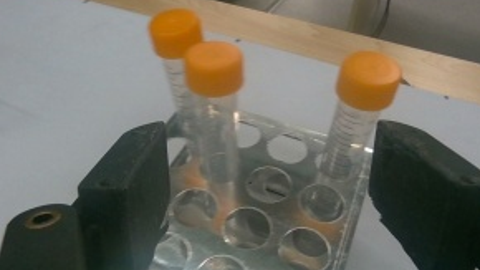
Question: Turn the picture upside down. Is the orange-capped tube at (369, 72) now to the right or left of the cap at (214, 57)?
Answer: left

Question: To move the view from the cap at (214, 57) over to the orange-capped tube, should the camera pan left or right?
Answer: right

